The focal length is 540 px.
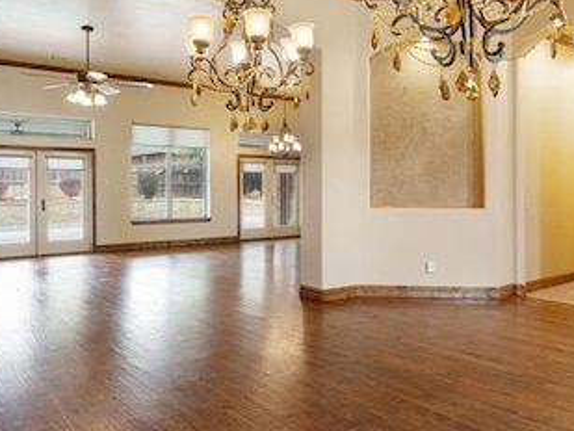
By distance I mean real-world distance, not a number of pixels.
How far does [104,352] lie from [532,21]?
5539 millimetres

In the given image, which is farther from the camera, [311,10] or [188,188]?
[188,188]

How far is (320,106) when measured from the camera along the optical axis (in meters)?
6.08

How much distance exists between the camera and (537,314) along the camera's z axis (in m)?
5.41

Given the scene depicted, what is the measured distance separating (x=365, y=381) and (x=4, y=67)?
29.9 ft

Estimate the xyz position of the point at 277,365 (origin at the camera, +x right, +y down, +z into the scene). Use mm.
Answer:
(-52, 1088, 4088)

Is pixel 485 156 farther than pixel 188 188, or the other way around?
pixel 188 188

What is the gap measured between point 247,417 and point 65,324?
2.90 m

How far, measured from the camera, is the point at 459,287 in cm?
620

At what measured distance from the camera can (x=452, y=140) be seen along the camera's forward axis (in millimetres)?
6284

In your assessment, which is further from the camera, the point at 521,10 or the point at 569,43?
the point at 569,43

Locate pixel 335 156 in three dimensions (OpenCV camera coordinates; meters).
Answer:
(0.57, -0.69, 6.17)

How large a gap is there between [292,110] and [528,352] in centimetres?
1009

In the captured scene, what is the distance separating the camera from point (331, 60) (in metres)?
6.06

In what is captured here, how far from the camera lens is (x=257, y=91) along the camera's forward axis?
4.72 m

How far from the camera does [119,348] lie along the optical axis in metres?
4.60

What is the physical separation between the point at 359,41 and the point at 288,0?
106 cm

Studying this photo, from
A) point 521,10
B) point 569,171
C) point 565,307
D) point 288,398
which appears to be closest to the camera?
point 521,10

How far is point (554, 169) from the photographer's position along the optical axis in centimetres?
678

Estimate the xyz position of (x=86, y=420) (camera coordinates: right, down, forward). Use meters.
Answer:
(-1.12, 1.14, 3.25)

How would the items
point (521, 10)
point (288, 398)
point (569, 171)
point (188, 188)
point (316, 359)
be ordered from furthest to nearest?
point (188, 188), point (569, 171), point (316, 359), point (288, 398), point (521, 10)

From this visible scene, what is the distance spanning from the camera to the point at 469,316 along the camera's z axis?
5.38m

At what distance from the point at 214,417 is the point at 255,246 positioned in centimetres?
855
